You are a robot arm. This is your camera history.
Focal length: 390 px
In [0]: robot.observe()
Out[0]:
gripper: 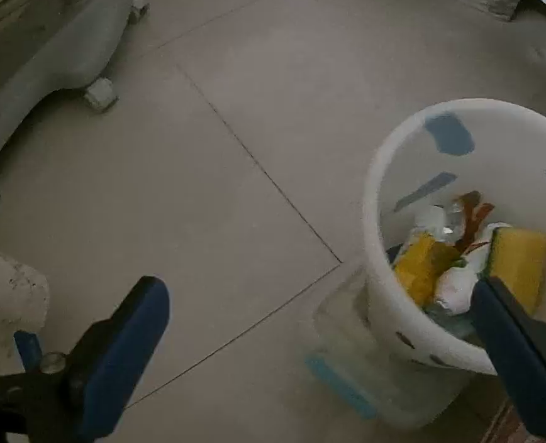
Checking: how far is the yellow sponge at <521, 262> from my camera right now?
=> 249 millimetres
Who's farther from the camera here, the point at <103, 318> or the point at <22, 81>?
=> the point at <22, 81>
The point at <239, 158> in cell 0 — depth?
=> 595 millimetres
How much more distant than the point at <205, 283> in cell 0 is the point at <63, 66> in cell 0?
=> 95 millimetres
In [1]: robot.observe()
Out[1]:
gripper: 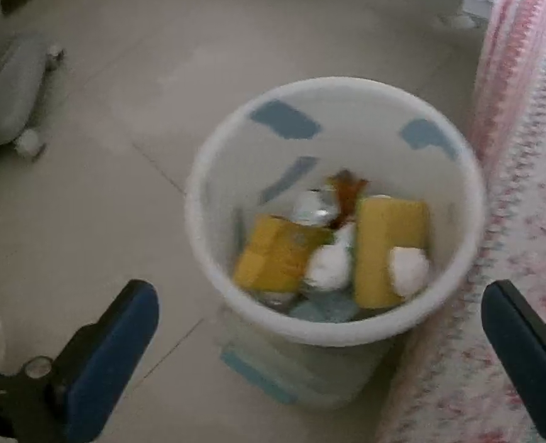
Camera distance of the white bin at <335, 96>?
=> 274 millimetres
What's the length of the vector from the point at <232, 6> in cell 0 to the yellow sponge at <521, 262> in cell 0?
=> 792 millimetres
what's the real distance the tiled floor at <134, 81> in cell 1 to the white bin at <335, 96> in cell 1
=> 598 millimetres
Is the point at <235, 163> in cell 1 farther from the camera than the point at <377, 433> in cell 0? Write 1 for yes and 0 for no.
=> 0
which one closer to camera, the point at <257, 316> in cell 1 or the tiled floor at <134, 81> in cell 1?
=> the point at <257, 316> in cell 1
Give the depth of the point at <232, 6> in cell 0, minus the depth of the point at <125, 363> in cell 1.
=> 688 millimetres
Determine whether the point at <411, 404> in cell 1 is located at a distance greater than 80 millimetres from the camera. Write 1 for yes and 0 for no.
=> 1
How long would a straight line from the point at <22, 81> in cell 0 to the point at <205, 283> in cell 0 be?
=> 523 millimetres
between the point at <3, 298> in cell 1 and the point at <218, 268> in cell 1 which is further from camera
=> the point at <3, 298> in cell 1
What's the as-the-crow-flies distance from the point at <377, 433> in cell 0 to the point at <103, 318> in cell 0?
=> 392 millimetres
